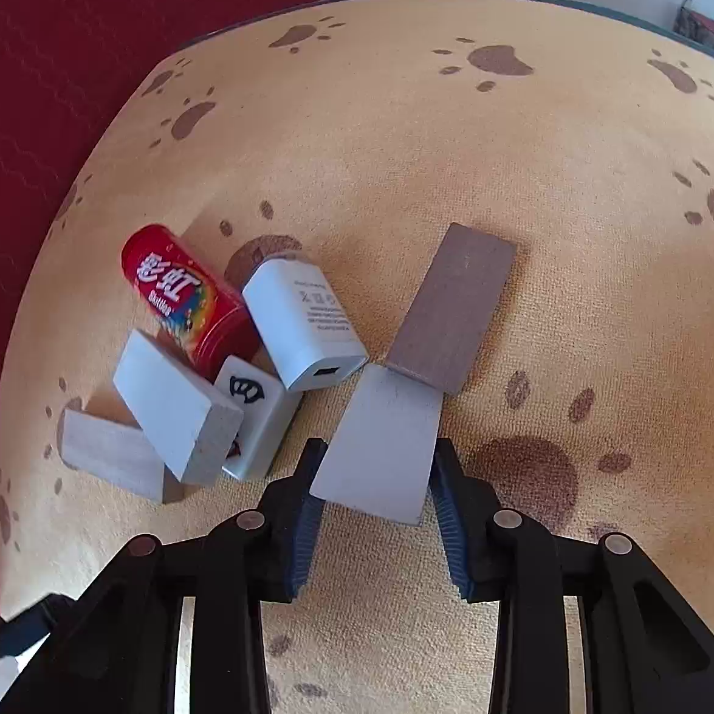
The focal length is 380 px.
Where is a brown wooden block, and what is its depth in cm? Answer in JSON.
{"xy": [442, 331], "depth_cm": 12.3}
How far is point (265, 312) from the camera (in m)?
0.122
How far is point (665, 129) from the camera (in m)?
0.141
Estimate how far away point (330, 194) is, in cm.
16.3
